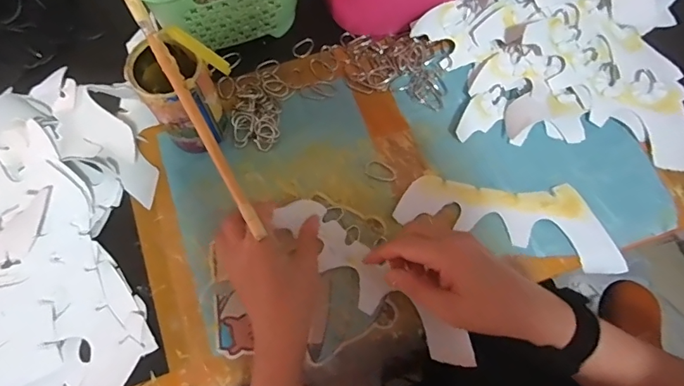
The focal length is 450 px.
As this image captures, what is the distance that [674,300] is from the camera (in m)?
1.23

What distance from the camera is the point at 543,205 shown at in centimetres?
47.8

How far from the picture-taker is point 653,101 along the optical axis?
0.51m

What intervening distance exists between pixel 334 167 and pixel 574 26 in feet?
1.01

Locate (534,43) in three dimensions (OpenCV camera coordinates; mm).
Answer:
(206, -160, 492)

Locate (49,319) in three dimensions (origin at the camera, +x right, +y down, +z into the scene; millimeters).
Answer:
(-272, 118, 408)

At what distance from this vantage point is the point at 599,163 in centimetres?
50.7

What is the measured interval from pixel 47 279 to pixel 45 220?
0.06 m

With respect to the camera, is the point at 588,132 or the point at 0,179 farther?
the point at 588,132

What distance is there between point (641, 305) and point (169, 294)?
538 millimetres

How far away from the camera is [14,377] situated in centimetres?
40.1

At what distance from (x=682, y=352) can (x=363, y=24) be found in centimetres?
119.3

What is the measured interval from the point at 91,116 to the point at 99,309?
186 millimetres

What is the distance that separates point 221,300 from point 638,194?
1.474ft

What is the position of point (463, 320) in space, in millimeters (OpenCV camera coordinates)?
(92, 97, 351)

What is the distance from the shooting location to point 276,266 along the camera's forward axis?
1.256ft

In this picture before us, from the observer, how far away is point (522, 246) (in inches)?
18.48

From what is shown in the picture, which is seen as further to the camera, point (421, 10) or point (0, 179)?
point (421, 10)

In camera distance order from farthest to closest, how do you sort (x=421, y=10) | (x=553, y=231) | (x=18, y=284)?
(x=421, y=10), (x=553, y=231), (x=18, y=284)

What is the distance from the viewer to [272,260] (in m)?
0.38

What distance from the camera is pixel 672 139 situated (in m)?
0.50

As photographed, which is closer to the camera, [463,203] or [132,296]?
[132,296]

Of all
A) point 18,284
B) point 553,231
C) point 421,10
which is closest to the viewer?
point 18,284
